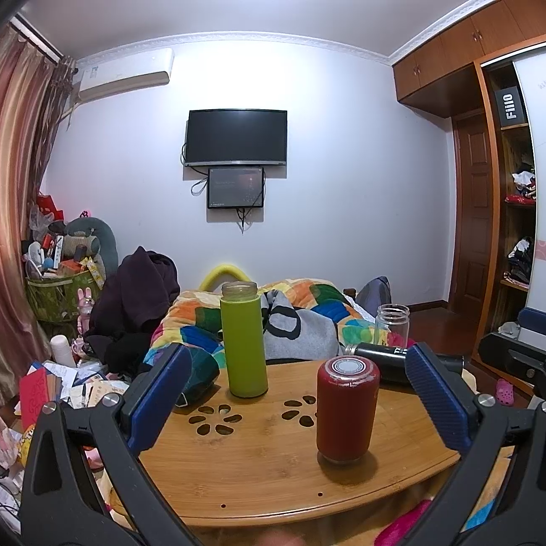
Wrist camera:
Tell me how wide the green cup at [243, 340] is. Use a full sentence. The estimated width of the green cup at [243, 340] is 2.4 inches.
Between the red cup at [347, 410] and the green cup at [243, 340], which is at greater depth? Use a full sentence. Seen from the camera, of the red cup at [347, 410] and the green cup at [243, 340] the further one is the green cup.
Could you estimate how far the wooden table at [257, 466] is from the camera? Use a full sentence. The camera is separated from the wooden table at [257, 466] by 9.1 inches.
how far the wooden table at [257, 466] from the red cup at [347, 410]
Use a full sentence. The segment joining the wooden table at [257, 466] and the red cup at [347, 410] has a length of 5.3 inches.
